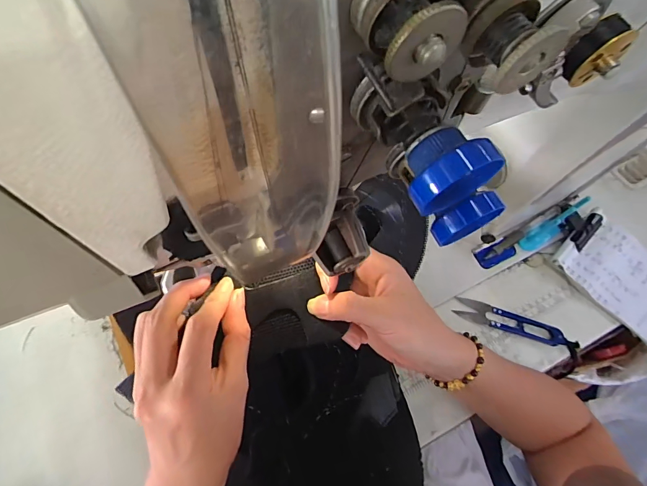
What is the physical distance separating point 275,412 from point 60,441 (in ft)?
0.825

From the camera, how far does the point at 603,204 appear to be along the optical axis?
62.5 centimetres

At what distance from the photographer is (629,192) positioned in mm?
568

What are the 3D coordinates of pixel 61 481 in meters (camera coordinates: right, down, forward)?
(-0.258, 0.235, 0.383)

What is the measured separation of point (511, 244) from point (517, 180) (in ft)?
0.556

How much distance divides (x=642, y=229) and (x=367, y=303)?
571 millimetres

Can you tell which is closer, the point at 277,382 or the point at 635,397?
the point at 277,382

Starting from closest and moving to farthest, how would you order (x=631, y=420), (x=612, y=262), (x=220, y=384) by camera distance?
(x=220, y=384)
(x=612, y=262)
(x=631, y=420)

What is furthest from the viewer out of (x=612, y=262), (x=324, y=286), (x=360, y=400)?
(x=612, y=262)

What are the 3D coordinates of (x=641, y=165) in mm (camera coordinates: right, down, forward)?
(487, -118, 597)

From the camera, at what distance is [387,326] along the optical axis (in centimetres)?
25.8

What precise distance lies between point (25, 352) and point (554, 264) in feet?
2.059

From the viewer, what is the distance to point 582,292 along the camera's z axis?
1.543 ft

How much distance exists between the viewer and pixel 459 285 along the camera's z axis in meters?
0.479

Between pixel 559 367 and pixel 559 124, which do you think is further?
pixel 559 367

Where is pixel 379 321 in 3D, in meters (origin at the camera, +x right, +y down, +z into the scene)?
(0.037, 0.051, 0.255)

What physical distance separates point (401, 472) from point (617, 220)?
54.4 cm

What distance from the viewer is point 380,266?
0.884 ft

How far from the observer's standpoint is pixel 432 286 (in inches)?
18.61

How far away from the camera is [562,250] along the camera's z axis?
49.0cm

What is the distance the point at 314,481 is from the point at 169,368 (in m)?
0.215

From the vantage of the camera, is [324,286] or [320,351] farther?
[320,351]

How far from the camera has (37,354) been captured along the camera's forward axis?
44.1 centimetres
